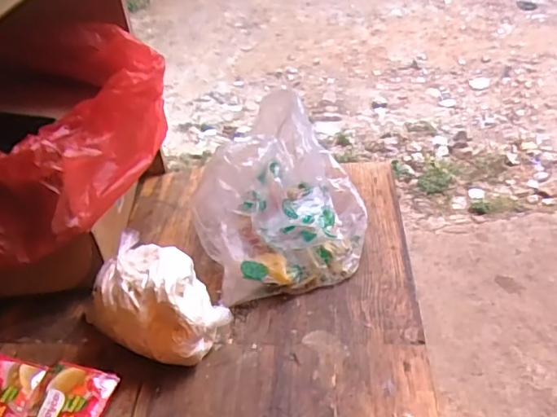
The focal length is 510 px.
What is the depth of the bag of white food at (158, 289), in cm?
61.4
